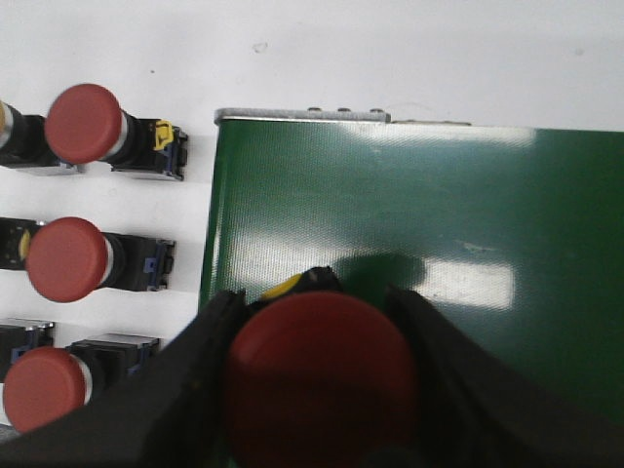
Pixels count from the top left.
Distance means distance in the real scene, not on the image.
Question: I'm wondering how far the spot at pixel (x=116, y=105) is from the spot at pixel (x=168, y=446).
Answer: ~186 millimetres

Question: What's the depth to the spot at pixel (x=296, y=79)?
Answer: ~287 millimetres

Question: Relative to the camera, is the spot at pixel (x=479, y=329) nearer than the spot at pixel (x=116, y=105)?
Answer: Yes

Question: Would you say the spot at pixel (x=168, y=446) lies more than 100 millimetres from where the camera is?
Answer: No

